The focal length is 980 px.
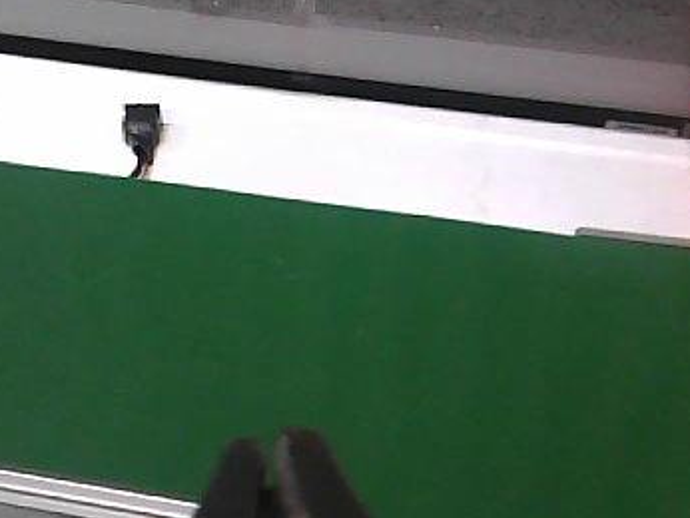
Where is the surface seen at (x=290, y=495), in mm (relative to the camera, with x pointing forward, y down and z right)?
(96, 23, -5)

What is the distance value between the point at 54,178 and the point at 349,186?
0.17 m

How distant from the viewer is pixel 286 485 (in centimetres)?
9.8

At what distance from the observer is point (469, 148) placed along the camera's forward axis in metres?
0.55

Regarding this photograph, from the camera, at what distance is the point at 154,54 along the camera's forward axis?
601 millimetres

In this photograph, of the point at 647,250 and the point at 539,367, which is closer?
the point at 539,367

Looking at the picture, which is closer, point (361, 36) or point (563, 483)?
point (563, 483)

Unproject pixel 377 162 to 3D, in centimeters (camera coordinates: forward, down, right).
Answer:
(54.2, -5.3, 1.8)

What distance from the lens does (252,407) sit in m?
0.34

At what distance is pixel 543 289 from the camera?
1.254 ft

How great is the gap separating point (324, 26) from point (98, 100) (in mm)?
140

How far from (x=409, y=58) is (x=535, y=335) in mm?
251

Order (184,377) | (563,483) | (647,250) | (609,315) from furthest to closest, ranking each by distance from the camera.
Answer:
(647,250) > (609,315) > (184,377) > (563,483)

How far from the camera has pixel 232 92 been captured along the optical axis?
0.58 m

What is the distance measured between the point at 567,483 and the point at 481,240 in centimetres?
11.1

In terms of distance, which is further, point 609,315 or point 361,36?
point 361,36

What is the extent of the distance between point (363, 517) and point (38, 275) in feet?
1.02

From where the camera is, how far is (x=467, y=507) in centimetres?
31.5

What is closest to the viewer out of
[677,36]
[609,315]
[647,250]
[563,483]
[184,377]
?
[563,483]

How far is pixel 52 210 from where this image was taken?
15.81 inches

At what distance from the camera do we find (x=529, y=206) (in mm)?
521

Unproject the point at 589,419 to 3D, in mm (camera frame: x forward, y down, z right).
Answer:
(342, 54, 82)

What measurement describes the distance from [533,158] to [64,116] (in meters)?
0.27
